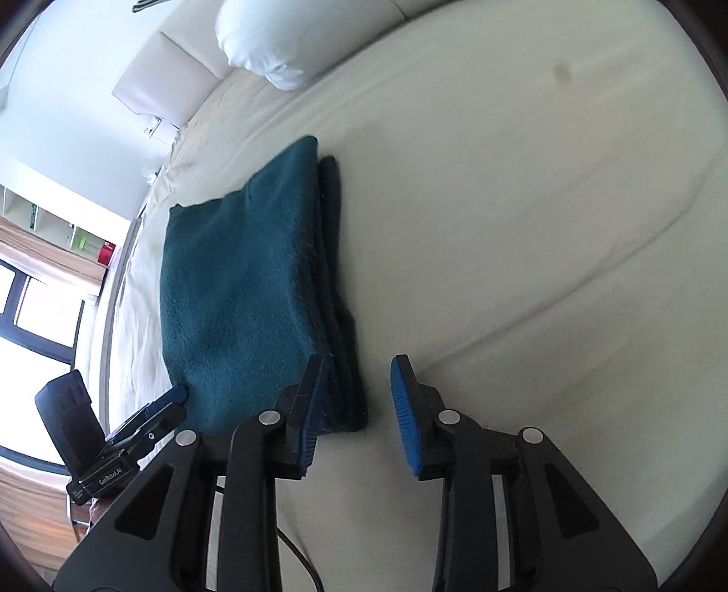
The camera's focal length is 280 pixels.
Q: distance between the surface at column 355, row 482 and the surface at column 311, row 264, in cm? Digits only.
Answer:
13.2
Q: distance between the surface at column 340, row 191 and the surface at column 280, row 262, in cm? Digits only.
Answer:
8.2
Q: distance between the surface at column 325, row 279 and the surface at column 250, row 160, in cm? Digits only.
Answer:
29.0
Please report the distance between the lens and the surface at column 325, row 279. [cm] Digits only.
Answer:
16.6
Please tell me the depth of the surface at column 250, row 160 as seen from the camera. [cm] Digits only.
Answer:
35.0
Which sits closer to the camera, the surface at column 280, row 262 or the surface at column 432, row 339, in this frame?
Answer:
surface at column 432, row 339
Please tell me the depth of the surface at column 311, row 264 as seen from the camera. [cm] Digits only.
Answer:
16.6
